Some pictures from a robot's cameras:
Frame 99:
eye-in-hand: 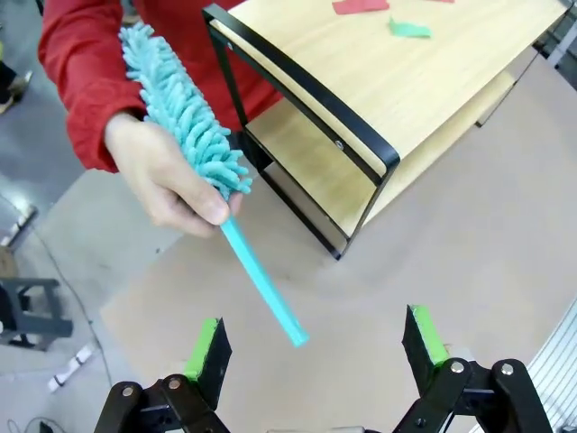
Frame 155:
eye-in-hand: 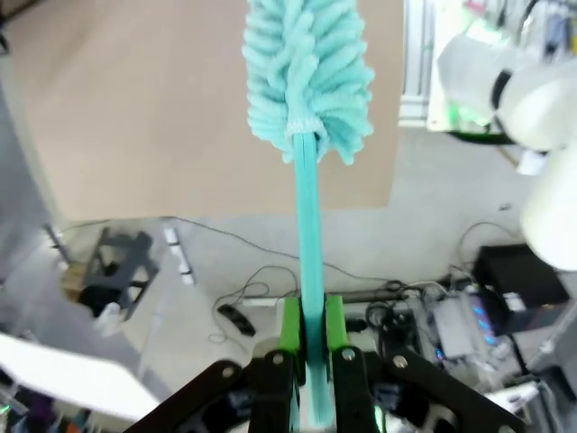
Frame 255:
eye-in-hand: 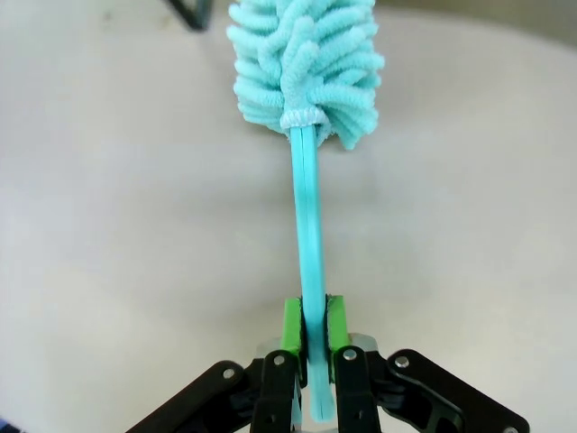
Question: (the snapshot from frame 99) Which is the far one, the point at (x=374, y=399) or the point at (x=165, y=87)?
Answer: The point at (x=374, y=399)

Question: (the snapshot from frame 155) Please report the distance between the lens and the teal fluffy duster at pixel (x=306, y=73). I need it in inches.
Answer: 4.8 inches

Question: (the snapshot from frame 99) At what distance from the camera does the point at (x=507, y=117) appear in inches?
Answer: 22.7 inches

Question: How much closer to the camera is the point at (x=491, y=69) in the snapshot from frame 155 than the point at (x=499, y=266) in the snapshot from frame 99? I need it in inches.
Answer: 6.0 inches

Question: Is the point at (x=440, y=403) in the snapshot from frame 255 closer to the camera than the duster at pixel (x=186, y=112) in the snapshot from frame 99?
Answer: Yes

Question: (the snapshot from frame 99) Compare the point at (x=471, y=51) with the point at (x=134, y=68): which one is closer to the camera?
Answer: The point at (x=471, y=51)

